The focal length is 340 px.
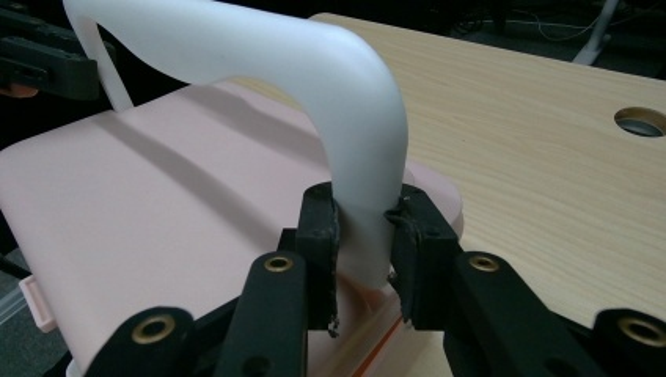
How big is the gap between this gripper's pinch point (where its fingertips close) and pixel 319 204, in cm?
3.2

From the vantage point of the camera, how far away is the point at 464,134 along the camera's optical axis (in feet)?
1.277

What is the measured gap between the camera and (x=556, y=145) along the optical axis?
0.356 m

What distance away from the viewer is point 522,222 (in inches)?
12.03

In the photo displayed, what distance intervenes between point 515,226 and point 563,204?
2.01 inches

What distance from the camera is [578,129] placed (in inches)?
14.42

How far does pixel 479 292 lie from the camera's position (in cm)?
6.0

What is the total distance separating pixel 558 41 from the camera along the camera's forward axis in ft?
5.092

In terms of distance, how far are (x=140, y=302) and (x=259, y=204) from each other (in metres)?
0.064

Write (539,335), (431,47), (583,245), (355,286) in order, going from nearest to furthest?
1. (539,335)
2. (355,286)
3. (583,245)
4. (431,47)

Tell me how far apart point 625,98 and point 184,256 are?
0.485 metres

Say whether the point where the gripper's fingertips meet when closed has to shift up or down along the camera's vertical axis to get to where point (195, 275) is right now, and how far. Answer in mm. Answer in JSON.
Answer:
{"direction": "down", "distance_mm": 22}

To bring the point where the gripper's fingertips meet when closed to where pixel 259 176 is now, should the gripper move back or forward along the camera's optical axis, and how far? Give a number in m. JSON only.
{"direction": "forward", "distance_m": 0.058}

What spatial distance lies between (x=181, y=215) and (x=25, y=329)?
4.406 ft

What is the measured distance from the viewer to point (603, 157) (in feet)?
1.104

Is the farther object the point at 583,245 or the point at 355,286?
the point at 583,245

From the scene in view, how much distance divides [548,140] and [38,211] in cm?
42.4

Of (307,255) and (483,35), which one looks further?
(483,35)

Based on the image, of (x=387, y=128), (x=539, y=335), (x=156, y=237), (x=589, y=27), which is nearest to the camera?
(x=539, y=335)

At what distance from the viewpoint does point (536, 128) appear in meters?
0.377

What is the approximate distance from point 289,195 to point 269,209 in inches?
0.55

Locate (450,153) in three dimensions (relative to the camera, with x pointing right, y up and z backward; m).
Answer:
(0.129, 0.038, -0.374)

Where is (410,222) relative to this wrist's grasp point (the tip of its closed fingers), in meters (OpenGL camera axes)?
(0.010, -0.001, 0.032)

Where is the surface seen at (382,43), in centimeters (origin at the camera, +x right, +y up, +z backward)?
(8.1, 23.6, -55.4)

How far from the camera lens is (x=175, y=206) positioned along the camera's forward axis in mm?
153

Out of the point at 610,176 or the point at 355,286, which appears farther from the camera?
the point at 610,176

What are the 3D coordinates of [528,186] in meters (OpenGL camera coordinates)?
(0.190, 0.002, -0.329)
